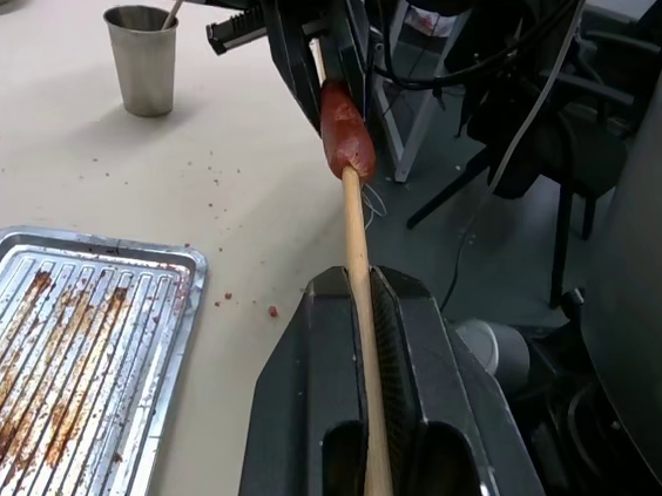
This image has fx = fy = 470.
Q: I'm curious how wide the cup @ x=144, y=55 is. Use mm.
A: approximately 52mm
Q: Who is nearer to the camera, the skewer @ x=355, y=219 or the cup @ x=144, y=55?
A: the skewer
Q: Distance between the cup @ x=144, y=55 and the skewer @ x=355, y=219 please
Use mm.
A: approximately 368mm
